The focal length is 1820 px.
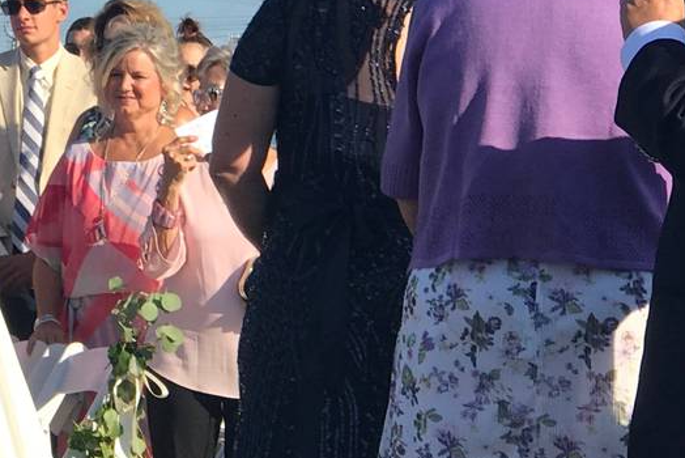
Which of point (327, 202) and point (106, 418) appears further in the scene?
point (106, 418)

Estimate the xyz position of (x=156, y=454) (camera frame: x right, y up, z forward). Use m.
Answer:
(-0.65, -0.79, 6.36)

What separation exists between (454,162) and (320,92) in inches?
23.8

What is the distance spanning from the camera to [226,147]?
4531 millimetres

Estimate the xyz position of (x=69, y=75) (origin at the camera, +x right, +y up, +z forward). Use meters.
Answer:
(-1.23, 0.69, 8.16)

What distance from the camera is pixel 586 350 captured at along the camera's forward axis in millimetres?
3838

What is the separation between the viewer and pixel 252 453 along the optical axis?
181 inches

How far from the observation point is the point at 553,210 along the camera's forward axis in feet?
12.6

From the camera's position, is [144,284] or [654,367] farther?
[144,284]

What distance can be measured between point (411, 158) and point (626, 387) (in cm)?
69

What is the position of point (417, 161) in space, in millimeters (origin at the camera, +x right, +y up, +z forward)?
(167, 150, 4080)

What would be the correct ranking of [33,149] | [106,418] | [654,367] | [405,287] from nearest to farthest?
[654,367] < [405,287] < [106,418] < [33,149]

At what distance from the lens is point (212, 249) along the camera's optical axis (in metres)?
6.42

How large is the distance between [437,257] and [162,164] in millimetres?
2721

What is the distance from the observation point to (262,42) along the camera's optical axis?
176 inches

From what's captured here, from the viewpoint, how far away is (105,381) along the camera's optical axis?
6.23 metres

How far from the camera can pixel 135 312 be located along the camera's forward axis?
20.2 ft

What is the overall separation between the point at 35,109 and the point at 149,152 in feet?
4.94

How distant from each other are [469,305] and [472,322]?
36 millimetres

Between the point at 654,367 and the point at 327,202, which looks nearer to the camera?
the point at 654,367

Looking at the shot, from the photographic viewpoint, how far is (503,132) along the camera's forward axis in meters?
3.86

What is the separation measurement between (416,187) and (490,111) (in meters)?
0.33

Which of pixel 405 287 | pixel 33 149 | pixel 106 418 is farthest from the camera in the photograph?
pixel 33 149
